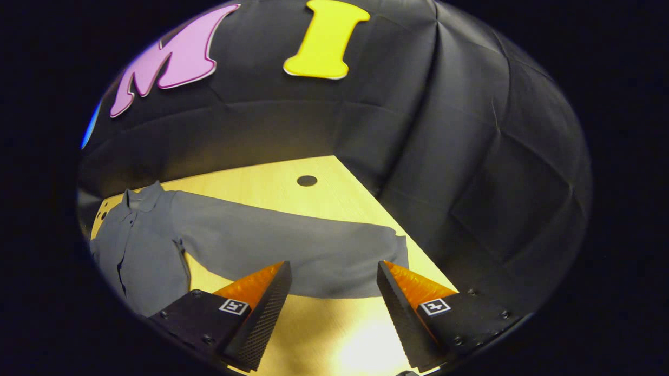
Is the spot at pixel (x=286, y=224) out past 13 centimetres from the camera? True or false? true
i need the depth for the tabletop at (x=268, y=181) 43.4 centimetres
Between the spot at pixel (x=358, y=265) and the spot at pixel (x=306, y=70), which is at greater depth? the spot at pixel (x=306, y=70)
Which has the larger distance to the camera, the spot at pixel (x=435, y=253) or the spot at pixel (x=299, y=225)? the spot at pixel (x=435, y=253)
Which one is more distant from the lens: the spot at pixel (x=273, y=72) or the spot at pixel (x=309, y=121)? the spot at pixel (x=309, y=121)
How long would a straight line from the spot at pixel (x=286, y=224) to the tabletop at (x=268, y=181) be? 17.2 centimetres
